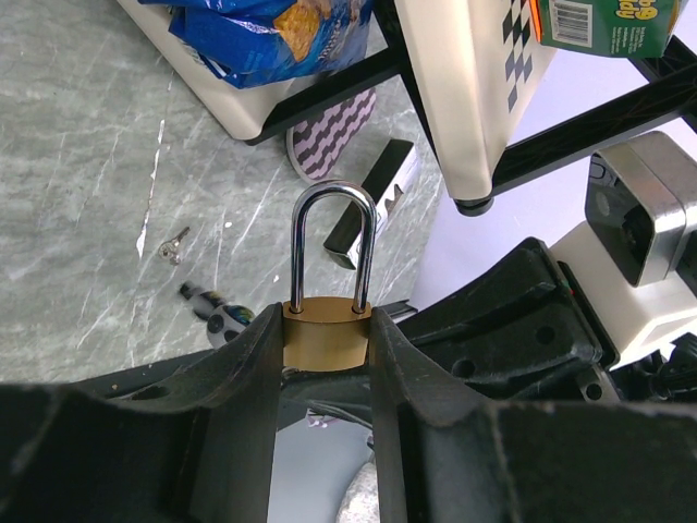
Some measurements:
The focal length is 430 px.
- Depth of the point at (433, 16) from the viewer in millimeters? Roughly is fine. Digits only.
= 161
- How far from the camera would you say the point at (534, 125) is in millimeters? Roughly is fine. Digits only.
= 769
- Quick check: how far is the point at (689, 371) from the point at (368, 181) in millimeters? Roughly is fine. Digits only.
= 435
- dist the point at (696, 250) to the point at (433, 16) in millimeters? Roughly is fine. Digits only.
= 122
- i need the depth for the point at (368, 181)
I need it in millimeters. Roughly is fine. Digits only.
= 573
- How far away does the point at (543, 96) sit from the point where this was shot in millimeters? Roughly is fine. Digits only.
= 758
